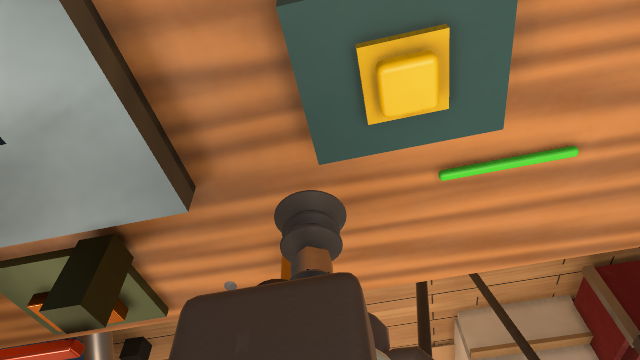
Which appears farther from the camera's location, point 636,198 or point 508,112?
point 636,198

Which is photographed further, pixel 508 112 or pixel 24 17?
pixel 508 112

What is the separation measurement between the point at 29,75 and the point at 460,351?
2.265 m

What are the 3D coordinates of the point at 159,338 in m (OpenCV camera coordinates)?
(-0.847, 0.836, 2.062)

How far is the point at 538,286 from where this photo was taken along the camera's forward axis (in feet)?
6.242

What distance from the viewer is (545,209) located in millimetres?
427

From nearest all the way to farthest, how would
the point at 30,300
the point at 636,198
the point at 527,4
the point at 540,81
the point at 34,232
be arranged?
the point at 527,4, the point at 540,81, the point at 34,232, the point at 636,198, the point at 30,300

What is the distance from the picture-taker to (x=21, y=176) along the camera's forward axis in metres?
0.323

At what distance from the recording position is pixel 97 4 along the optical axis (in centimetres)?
27.4

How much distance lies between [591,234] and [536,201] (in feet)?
0.338

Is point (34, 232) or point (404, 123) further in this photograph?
point (34, 232)

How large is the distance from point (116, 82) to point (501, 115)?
0.916 feet

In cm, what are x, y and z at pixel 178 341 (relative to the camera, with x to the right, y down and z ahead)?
(-2.2, 2.6, 6.2)

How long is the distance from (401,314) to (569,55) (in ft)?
6.195

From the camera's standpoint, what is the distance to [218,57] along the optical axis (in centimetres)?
30.2

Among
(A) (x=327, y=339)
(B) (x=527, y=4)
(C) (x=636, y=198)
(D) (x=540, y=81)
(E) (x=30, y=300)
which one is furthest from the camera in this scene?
(E) (x=30, y=300)

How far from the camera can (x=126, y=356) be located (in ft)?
6.469

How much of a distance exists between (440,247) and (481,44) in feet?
0.895

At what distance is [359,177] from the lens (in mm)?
386

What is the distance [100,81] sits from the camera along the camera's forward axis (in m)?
0.273

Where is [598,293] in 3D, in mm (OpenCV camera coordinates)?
(1172, 478, 1645)

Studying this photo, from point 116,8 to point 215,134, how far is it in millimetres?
119

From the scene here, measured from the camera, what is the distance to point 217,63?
1.000 feet
